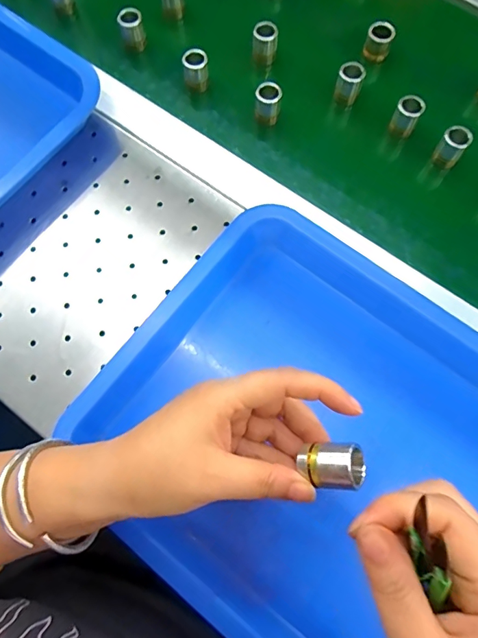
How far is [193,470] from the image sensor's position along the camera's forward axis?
21.3 centimetres

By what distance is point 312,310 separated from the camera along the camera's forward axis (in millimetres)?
363

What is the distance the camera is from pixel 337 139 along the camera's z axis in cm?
43.7

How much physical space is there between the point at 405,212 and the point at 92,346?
11.68 inches

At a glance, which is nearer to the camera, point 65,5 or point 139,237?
point 139,237

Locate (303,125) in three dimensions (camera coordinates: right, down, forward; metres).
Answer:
(0.065, -0.195, 0.440)

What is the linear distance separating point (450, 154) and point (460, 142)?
0.043ft

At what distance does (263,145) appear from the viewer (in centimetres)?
41.2

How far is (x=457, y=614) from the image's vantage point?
170 mm

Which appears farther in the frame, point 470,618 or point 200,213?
point 200,213

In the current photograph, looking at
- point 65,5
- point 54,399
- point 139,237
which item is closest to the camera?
point 54,399

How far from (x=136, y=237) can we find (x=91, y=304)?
7.0 centimetres

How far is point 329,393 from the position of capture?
0.733ft

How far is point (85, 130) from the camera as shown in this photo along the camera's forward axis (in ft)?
1.343

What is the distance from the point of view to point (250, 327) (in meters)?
0.360

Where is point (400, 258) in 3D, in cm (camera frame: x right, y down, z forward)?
(13.8, -5.2, 37.2)

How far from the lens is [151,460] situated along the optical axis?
214 millimetres

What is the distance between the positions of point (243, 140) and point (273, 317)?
0.175 m

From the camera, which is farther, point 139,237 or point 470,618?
point 139,237

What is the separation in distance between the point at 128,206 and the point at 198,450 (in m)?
0.248

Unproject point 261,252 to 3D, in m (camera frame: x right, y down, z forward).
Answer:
(0.019, -0.054, 0.355)

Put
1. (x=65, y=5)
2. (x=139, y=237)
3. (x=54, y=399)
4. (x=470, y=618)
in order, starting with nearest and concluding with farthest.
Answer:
(x=470, y=618) → (x=54, y=399) → (x=139, y=237) → (x=65, y=5)

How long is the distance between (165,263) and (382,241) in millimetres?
188
